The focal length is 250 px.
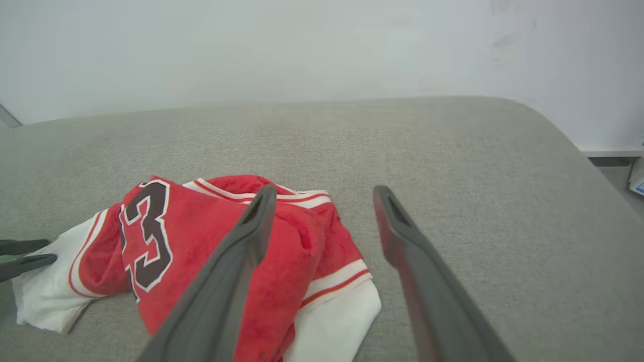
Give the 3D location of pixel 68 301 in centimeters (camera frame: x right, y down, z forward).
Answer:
(-22.4, 10.9, 20.3)

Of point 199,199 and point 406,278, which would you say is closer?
point 406,278

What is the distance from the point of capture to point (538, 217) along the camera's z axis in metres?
0.227

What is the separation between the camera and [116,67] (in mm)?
577

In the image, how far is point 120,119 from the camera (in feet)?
1.428

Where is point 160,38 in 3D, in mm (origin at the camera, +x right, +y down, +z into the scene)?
(-352, -307, 523)

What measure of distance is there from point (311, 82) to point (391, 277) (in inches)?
19.28

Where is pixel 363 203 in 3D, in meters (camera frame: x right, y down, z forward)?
(0.043, 0.025, 0.248)

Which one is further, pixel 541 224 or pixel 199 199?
pixel 541 224

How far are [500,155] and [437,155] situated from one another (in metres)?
0.075

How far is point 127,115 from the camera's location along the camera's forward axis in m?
0.447

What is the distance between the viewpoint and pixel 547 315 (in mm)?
172

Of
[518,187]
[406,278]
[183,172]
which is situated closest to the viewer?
[406,278]

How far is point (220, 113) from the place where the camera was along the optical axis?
409 millimetres

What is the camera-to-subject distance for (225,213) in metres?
0.172

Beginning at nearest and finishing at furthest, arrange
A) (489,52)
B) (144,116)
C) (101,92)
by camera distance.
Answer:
(144,116), (489,52), (101,92)

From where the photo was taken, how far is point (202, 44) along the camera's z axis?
20.83 inches

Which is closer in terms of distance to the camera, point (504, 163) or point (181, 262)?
point (181, 262)

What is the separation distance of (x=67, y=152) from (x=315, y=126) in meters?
0.394

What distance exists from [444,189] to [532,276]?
0.336 ft

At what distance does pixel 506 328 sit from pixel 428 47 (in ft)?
1.683

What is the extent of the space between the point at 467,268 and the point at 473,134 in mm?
191

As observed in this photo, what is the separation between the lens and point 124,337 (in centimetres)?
18.5
